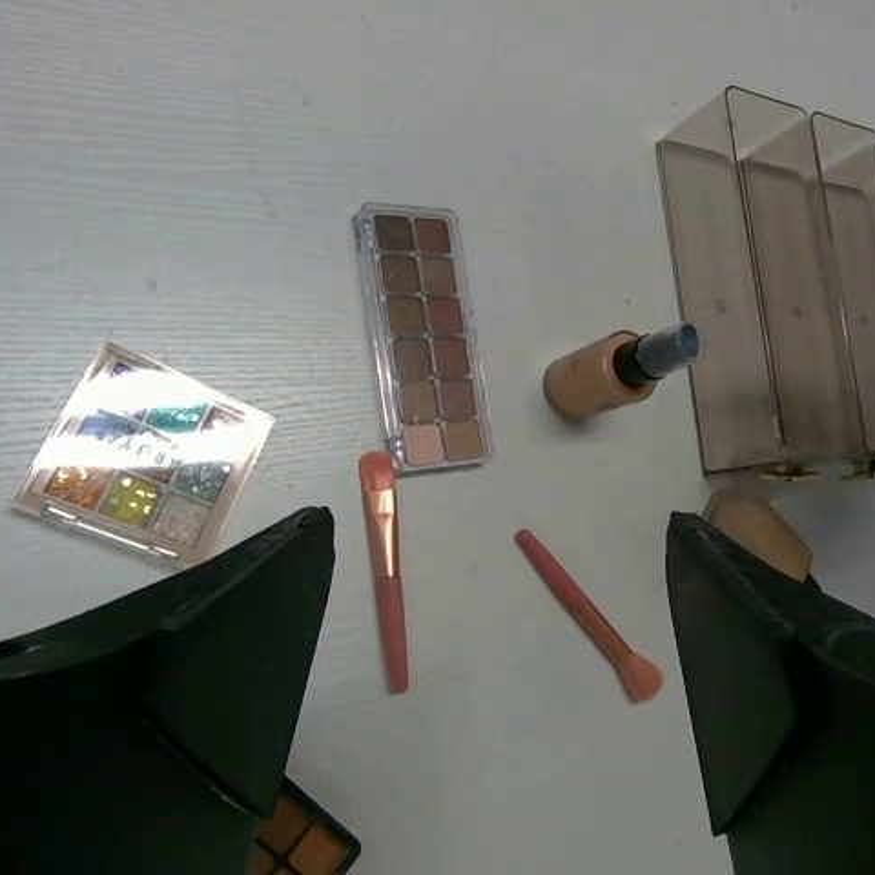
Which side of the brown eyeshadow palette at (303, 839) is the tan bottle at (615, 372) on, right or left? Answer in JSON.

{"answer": "right"}

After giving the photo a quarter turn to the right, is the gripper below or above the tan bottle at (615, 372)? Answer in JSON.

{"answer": "above"}

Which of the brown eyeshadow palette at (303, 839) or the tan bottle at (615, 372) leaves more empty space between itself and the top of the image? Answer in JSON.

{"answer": "the brown eyeshadow palette"}

